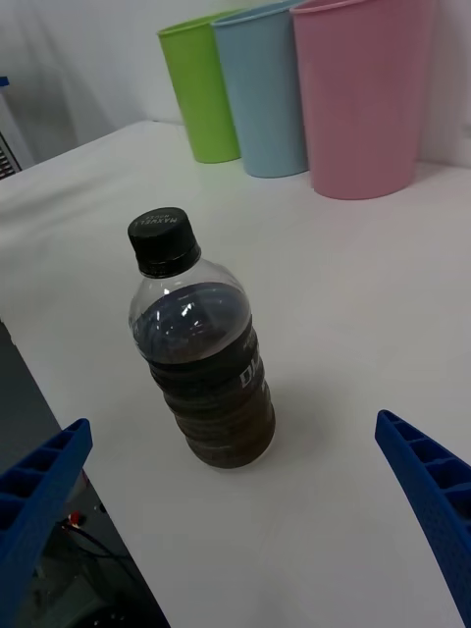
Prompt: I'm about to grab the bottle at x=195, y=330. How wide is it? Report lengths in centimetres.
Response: 6.2

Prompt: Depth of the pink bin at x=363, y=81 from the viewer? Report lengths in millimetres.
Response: 437

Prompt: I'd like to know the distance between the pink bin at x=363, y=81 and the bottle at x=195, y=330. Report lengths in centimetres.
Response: 40.4

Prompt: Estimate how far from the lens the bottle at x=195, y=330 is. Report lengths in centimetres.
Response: 19.7

